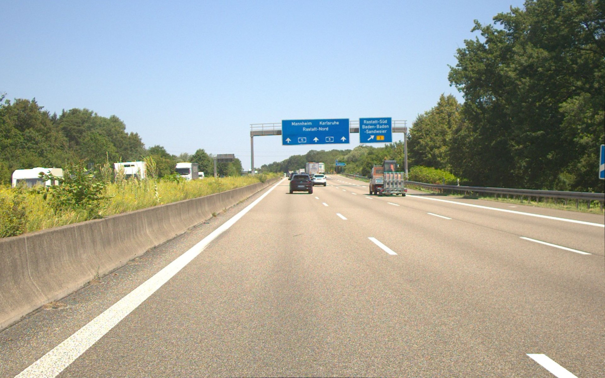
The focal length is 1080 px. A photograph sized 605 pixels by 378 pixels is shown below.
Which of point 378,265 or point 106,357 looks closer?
point 106,357

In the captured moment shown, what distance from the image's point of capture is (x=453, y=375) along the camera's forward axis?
8.37m

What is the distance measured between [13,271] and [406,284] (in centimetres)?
599

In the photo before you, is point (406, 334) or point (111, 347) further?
point (406, 334)

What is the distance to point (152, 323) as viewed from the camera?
37.2 feet

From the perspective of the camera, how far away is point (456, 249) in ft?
73.8

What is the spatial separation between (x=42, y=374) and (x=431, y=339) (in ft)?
12.1

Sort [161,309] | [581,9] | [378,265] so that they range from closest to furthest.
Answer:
1. [161,309]
2. [378,265]
3. [581,9]

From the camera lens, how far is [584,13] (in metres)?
68.6

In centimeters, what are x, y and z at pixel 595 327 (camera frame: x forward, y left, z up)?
(1096, -300, -144)

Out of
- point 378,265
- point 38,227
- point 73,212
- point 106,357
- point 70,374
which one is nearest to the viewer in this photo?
point 70,374

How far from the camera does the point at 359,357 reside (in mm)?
9145

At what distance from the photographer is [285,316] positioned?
11746mm

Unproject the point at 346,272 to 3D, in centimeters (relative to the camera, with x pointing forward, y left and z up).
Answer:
(1734, -74, -138)

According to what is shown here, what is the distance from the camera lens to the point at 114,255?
675 inches

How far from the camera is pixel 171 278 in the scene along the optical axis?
630 inches

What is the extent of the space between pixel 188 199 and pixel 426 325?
2084 centimetres

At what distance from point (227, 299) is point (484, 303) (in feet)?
10.4

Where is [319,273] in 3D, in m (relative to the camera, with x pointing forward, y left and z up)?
(17.11, -0.29, -1.39)

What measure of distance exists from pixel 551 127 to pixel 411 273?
182ft

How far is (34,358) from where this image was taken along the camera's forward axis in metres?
8.97

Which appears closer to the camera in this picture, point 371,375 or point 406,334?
point 371,375

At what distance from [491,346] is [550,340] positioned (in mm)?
639
